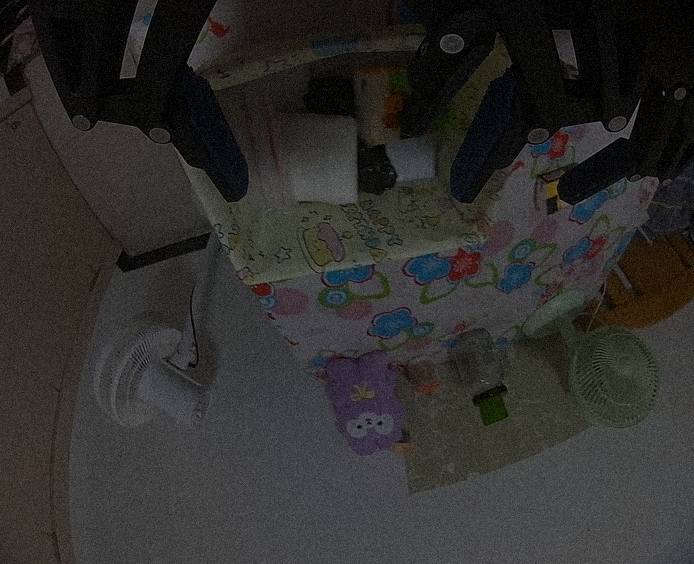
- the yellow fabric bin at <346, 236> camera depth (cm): 23.4
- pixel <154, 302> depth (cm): 94.9
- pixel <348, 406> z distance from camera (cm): 54.1
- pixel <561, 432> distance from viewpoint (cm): 51.1
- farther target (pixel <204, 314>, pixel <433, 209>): pixel <204, 314>
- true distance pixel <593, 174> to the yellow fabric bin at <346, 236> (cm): 17.7
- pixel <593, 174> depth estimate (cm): 10.8
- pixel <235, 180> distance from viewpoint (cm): 10.3
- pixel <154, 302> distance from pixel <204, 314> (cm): 26.4
